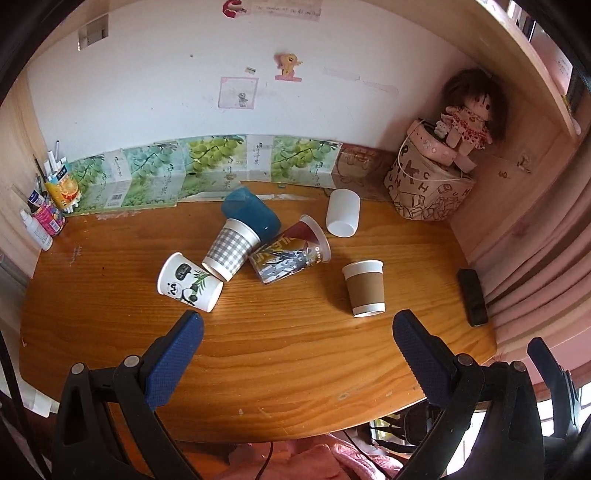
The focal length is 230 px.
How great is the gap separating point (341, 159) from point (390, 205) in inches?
6.70

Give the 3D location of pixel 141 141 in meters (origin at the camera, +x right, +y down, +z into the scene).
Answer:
(-0.343, -0.233, 0.377)

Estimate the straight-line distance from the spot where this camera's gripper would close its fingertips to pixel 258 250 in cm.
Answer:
22.3

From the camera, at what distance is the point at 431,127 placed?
0.404m

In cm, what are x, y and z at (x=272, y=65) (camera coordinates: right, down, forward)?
(-4.3, -32.6, 31.1)

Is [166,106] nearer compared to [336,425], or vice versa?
[336,425]

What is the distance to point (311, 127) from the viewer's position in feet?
1.442

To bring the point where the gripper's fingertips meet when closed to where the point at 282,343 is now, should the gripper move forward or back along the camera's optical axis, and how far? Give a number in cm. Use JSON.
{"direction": "forward", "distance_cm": 19.1}

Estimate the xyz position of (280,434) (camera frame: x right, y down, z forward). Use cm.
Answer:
(-2.2, 26.8, 24.2)

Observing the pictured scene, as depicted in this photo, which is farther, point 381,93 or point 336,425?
point 381,93

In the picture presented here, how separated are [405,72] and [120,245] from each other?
0.680 metres

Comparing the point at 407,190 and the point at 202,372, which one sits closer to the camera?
the point at 202,372

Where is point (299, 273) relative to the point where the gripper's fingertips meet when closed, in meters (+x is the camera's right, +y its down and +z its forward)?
(0.006, 0.012, 0.262)

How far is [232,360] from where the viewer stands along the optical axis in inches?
11.57

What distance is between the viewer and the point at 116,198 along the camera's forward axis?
1.353 ft

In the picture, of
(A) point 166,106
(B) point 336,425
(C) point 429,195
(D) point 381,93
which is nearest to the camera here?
(B) point 336,425

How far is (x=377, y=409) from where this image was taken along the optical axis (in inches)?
10.90

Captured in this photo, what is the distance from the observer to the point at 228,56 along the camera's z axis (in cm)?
28.0

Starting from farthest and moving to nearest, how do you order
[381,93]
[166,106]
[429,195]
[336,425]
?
[429,195]
[381,93]
[166,106]
[336,425]

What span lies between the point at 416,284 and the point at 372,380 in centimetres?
21.9

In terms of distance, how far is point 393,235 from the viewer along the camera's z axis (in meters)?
0.483

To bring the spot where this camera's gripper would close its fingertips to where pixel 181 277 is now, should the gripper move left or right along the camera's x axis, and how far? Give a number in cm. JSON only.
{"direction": "left", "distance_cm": 15.9}

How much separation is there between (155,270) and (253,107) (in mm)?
358

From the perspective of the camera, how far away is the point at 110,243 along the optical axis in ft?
1.153

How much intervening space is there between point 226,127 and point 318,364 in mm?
472

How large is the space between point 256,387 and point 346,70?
56.3cm

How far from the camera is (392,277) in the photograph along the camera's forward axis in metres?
0.421
